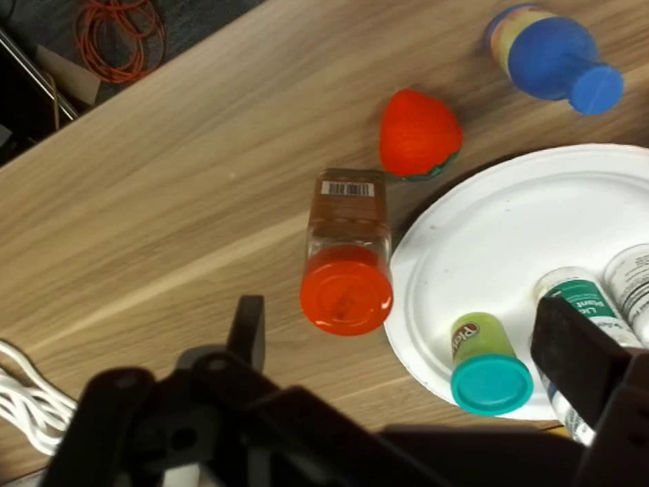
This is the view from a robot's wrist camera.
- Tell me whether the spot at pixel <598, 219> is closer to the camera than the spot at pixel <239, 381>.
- No
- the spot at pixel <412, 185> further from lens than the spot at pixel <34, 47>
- No
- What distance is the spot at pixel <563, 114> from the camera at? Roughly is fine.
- 11in
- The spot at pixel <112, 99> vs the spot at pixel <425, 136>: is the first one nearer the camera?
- No
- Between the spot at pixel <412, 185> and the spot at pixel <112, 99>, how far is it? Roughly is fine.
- 8in
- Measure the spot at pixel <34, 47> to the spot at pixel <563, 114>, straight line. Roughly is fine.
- 58in
